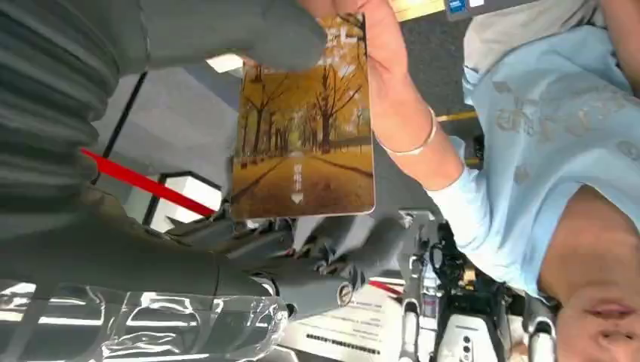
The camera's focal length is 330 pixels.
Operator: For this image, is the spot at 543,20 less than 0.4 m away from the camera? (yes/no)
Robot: No
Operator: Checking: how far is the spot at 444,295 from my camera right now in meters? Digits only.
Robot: 1.768
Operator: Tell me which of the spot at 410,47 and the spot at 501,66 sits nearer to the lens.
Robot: spot at 501,66
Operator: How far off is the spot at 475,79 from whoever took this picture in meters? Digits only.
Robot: 0.759
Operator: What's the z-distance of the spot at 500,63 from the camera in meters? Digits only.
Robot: 0.674
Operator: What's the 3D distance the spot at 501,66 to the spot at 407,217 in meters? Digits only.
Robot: 3.205
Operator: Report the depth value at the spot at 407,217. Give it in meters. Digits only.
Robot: 3.748
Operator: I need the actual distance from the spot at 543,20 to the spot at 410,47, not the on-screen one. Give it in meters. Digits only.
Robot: 0.973
